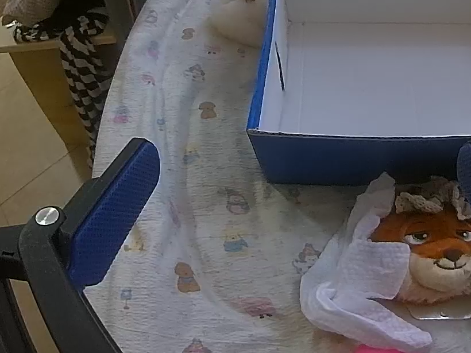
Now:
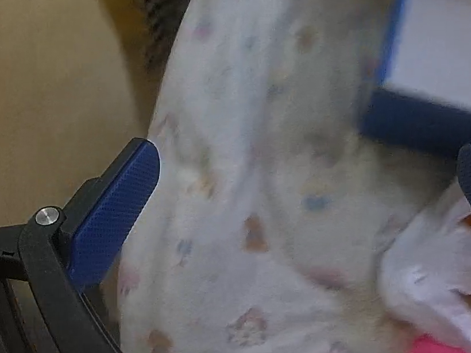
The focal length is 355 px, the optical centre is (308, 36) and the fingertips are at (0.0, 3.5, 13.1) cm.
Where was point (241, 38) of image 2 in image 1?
[154, 119]
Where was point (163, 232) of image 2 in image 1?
[110, 283]
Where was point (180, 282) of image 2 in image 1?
[127, 323]
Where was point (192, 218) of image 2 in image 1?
[129, 270]
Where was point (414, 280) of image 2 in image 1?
[329, 295]
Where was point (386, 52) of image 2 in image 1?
[252, 106]
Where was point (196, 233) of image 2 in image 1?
[134, 282]
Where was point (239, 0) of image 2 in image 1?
[148, 86]
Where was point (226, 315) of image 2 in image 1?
[172, 348]
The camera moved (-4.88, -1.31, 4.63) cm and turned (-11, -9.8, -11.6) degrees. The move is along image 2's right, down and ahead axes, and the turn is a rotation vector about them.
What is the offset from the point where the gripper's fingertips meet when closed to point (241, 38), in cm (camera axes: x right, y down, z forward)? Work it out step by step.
Match in image 1: (154, 119)
Lens distortion: too large to triangulate
Estimated depth: about 33.8 cm
Right of the camera = (x - centre x) * depth / focal length = (241 - 308) * 33.8 / 355 = -6.4 cm
Down from the camera = (y - centre y) * depth / focal length = (38 - 36) * 33.8 / 355 = 0.2 cm
From the fingertips = (right, down, depth) - fingertips = (-6.4, 0.2, 33.8) - (0.0, 3.5, 13.1) = (-6.4, -3.3, 20.7) cm
Between the fingers? no
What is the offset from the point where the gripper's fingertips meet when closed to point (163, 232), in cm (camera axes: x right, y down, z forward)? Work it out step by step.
Match in image 1: (110, 283)
Lens distortion: too large to triangulate
Estimated depth: about 19.7 cm
Right of the camera: about -9.7 cm
Down from the camera: about 13.2 cm
From the fingertips = (right, down, depth) - fingertips = (-9.7, 13.2, 19.7) - (0.0, 3.5, 13.1) = (-9.7, 9.7, 6.6) cm
Between the fingers? no
